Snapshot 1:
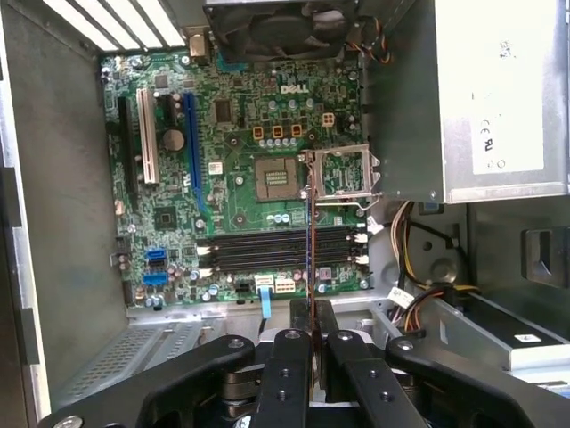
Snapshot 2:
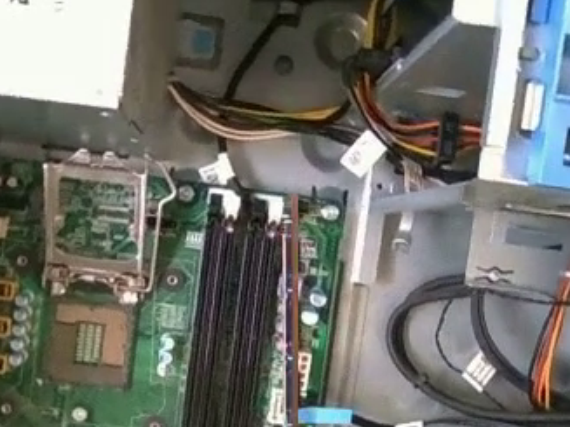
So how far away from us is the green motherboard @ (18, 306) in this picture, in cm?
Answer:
33.1
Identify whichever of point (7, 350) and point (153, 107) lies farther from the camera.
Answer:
point (7, 350)
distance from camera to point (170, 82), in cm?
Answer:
32.5
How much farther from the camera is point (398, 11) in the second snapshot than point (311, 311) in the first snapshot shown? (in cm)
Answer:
13.8
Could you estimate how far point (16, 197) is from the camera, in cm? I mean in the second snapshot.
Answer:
33.2
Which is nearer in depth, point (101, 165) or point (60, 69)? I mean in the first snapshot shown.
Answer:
point (60, 69)
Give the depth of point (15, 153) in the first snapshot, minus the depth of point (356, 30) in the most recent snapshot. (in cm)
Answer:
-17.2
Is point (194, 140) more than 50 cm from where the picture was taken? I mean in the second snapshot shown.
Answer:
no
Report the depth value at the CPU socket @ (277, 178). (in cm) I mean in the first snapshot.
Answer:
34.2
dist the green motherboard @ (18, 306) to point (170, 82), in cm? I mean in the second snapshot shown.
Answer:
13.2
